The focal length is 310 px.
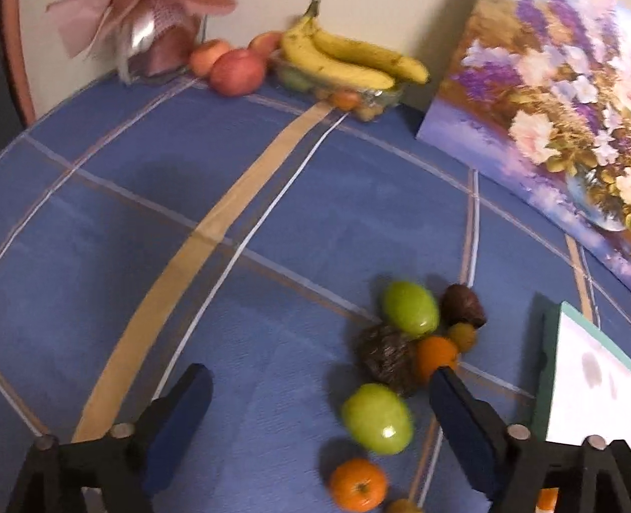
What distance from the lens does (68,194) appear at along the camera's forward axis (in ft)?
0.793

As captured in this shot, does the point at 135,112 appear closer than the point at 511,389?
No

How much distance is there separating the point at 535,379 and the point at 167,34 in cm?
61.4

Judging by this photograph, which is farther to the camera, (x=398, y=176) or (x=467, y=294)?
(x=398, y=176)

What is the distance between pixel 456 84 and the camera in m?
0.333

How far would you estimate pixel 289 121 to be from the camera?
358 millimetres

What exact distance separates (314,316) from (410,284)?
76mm

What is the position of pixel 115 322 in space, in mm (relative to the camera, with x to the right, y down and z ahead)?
(-149, 46, 189)

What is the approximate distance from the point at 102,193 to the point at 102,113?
18.1 centimetres

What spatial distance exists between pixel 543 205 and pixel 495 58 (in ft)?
0.753

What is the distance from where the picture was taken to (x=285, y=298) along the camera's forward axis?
0.229 m

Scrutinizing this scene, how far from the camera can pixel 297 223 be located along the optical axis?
10.64 inches

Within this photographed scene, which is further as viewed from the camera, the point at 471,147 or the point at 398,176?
the point at 471,147

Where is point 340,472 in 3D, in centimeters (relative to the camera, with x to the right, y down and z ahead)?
(1.5, 12.9, 15.1)

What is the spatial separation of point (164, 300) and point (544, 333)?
36.2 centimetres

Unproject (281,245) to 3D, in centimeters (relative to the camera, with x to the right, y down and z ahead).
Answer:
(-2.8, -0.9, 25.5)

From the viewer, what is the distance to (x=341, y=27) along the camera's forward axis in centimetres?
38.6

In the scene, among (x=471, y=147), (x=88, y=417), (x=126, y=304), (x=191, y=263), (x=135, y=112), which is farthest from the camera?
(x=471, y=147)

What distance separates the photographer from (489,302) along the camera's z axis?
26.4 cm

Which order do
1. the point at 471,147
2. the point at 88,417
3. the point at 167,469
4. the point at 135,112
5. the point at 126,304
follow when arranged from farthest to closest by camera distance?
1. the point at 471,147
2. the point at 135,112
3. the point at 126,304
4. the point at 88,417
5. the point at 167,469

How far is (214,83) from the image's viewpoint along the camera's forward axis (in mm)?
357

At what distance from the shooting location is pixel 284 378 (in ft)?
0.641

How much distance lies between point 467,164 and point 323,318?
0.326 metres
